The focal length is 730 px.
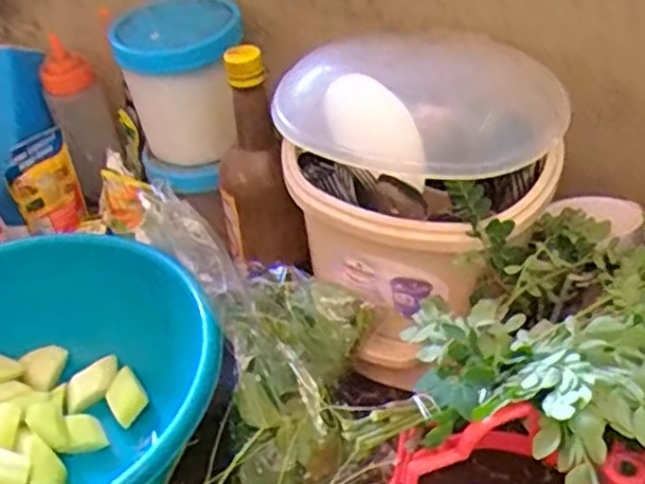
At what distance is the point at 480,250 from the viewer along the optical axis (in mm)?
517

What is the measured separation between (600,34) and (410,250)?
226 mm

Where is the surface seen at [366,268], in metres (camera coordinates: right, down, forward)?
(0.034, 0.021, 0.581)

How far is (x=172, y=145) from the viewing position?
769 mm

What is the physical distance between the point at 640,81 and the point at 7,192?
62.6 cm

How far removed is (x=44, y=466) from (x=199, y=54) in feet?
1.28

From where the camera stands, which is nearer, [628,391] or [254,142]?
[628,391]

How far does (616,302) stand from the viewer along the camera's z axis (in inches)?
17.78

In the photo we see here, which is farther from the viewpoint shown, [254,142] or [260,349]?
[254,142]

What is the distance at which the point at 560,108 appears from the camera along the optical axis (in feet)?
1.61

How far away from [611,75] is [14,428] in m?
0.57

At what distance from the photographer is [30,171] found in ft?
2.56

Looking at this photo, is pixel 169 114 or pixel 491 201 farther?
pixel 169 114

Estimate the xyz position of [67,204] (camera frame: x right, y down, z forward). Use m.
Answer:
(-0.286, -0.043, 0.818)

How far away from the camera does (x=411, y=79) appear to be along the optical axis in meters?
0.55

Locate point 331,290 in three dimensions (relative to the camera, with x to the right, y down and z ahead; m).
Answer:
(0.007, 0.040, 0.607)

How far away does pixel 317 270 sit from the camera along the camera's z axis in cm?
62.1

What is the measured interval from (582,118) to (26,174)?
552 mm

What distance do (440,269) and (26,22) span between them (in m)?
0.67

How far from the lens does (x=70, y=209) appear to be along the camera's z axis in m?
0.83

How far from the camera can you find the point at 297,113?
0.54 metres

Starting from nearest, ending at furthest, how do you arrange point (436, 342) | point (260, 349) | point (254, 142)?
point (436, 342)
point (260, 349)
point (254, 142)

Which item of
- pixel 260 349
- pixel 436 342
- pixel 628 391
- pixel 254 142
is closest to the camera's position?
pixel 628 391
